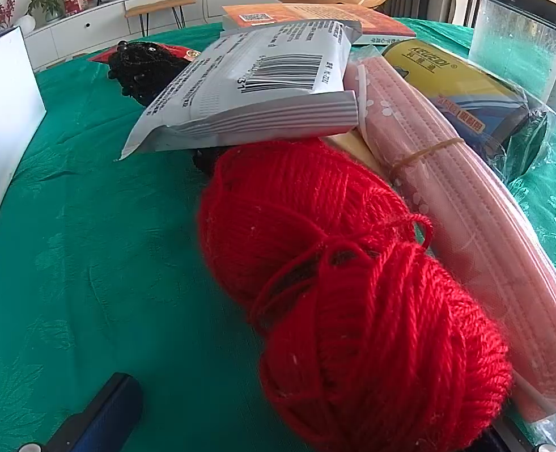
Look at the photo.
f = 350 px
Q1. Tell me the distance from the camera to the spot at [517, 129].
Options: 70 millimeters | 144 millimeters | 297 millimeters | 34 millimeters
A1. 144 millimeters

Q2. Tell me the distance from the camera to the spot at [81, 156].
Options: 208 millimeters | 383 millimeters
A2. 208 millimeters

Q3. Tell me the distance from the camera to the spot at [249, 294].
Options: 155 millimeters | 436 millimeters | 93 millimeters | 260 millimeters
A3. 93 millimeters

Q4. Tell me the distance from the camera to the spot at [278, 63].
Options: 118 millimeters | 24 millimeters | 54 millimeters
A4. 118 millimeters

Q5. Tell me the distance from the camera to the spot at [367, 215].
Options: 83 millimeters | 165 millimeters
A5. 83 millimeters

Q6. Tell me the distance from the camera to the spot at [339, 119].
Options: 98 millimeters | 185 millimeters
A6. 98 millimeters

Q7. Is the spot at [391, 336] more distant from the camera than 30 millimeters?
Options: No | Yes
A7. Yes

